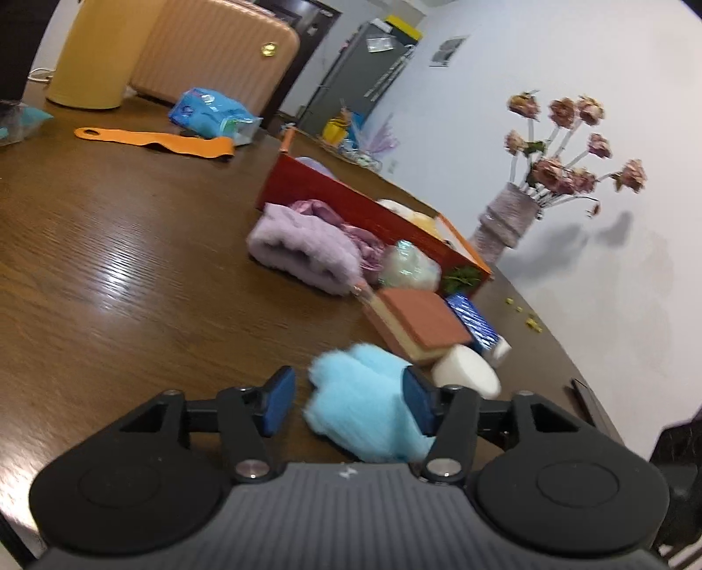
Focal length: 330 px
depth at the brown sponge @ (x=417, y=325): 276 mm
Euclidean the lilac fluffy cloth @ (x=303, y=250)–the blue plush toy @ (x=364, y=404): 143 mm
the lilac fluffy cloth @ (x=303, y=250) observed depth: 264 mm
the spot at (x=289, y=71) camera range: 3833 mm
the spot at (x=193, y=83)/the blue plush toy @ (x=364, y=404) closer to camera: The blue plush toy @ (x=364, y=404)
